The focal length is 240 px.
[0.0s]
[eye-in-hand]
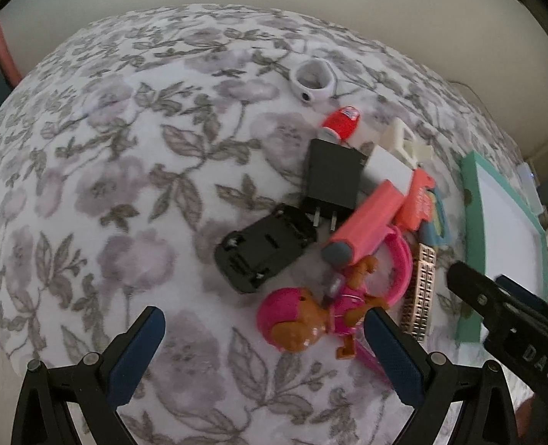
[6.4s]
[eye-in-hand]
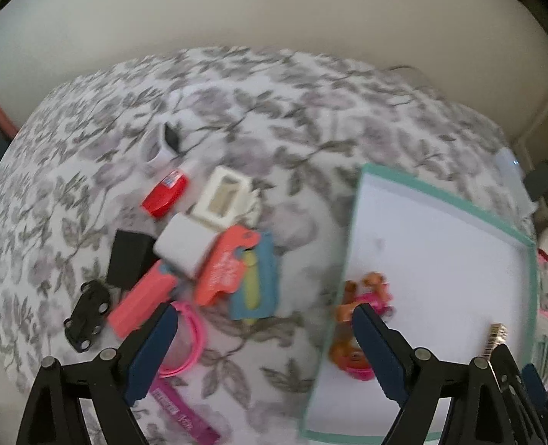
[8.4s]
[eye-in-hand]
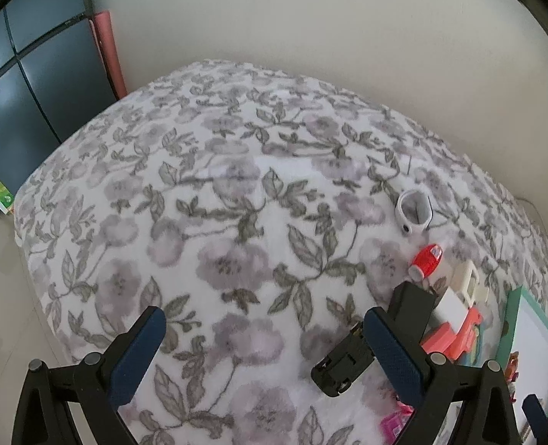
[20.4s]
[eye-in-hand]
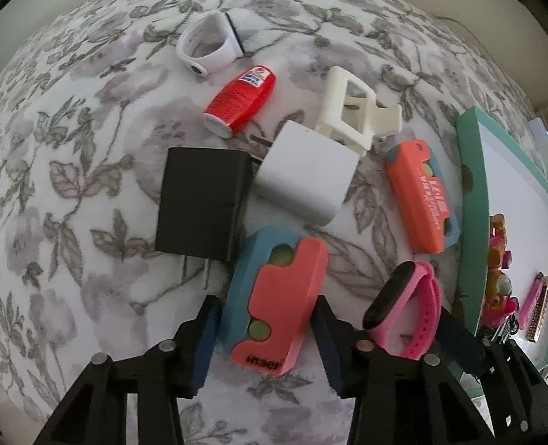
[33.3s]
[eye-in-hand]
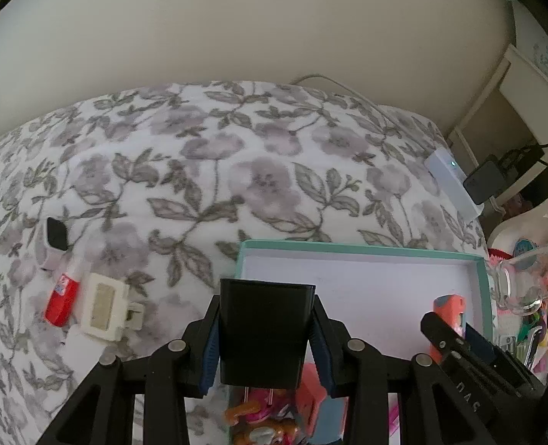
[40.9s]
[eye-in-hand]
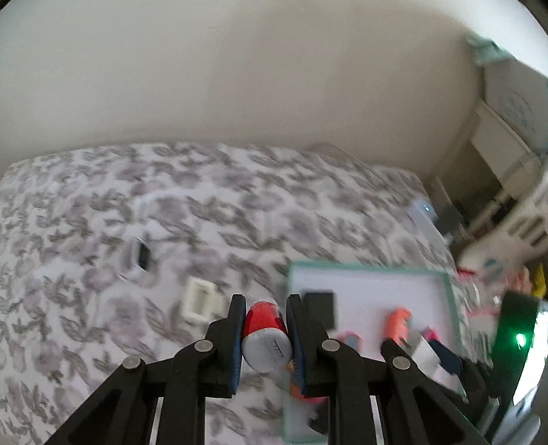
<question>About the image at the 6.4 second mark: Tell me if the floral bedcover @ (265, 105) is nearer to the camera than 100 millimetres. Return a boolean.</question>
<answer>false</answer>
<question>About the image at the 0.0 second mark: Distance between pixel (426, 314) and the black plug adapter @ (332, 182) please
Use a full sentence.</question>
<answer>In the real scene, pixel (426, 314) and the black plug adapter @ (332, 182) are separated by 130 millimetres, point to point.</answer>
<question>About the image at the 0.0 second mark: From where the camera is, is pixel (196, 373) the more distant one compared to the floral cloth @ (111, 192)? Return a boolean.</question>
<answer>false</answer>
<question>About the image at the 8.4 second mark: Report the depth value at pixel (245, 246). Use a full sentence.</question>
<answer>The camera sees pixel (245, 246) at a depth of 244 millimetres.</answer>
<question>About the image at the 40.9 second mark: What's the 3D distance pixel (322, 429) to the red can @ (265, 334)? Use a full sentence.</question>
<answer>distance from pixel (322, 429) to the red can @ (265, 334) is roughly 209 millimetres</answer>
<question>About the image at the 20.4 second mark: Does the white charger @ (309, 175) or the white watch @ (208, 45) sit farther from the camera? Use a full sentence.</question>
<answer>Between the white charger @ (309, 175) and the white watch @ (208, 45), the more distant from the lens is the white watch.</answer>
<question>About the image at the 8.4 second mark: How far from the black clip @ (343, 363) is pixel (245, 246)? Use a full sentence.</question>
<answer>A straight line from pixel (245, 246) to the black clip @ (343, 363) would be 150 millimetres long.</answer>
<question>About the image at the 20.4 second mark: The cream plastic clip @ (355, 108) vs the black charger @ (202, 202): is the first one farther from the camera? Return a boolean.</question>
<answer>true</answer>
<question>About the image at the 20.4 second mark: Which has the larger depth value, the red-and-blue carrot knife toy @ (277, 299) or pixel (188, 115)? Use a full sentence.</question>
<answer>For the red-and-blue carrot knife toy @ (277, 299) versus pixel (188, 115), the deeper object is pixel (188, 115).</answer>
